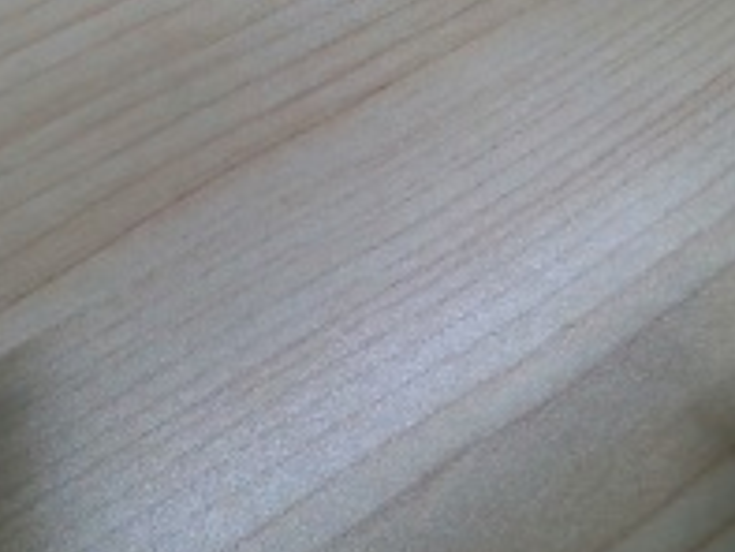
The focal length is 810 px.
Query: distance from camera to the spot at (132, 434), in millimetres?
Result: 95
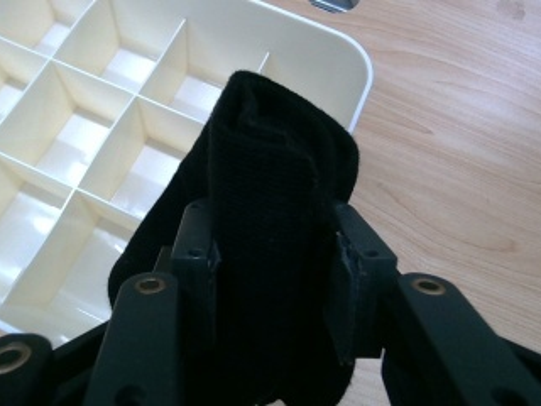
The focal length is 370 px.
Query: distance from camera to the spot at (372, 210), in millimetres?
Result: 255
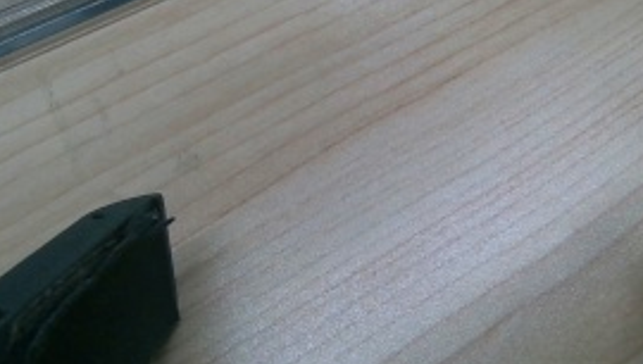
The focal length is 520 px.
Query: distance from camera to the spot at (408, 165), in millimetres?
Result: 108
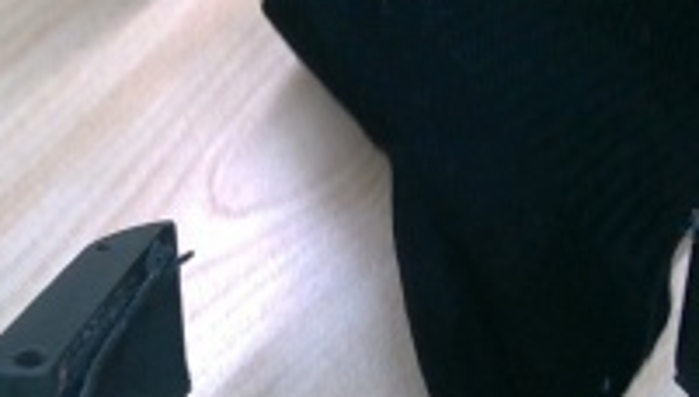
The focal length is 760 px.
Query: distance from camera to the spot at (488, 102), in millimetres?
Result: 141
